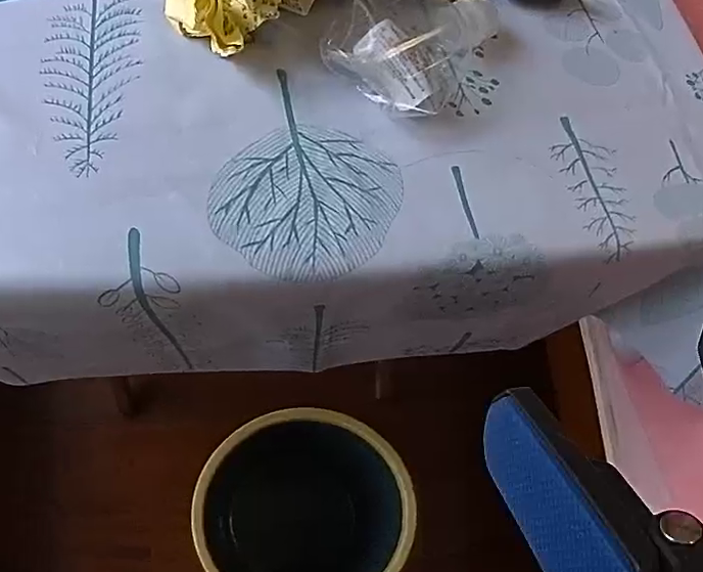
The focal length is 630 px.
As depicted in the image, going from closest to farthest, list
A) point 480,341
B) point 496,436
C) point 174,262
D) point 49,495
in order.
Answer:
point 496,436, point 174,262, point 480,341, point 49,495

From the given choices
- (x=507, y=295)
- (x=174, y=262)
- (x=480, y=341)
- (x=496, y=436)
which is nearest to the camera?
(x=496, y=436)

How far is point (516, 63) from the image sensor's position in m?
0.395

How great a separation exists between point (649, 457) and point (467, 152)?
0.438 m

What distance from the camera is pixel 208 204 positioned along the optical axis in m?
0.329

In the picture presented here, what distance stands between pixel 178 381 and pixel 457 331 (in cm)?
67.8

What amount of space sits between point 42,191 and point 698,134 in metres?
0.437

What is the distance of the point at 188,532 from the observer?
901 mm

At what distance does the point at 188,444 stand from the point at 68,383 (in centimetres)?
22.4

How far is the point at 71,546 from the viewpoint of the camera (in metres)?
0.862

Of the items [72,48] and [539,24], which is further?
[539,24]

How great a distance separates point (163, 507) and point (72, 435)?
0.623 ft

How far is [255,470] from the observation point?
87.7 cm

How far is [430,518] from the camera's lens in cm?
96.0

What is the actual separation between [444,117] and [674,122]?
0.593 ft

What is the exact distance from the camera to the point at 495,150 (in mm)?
365

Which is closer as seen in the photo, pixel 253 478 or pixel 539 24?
pixel 539 24

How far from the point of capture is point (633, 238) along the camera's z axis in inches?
14.03

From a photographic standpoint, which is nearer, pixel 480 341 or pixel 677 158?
pixel 677 158

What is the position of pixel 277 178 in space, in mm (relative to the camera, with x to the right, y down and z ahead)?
(-40, -58, 339)

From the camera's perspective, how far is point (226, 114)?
351 mm

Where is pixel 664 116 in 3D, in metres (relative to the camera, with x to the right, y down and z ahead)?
(0.228, -0.111, 0.401)

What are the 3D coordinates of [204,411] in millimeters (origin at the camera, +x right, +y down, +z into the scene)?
(-227, 203, 977)
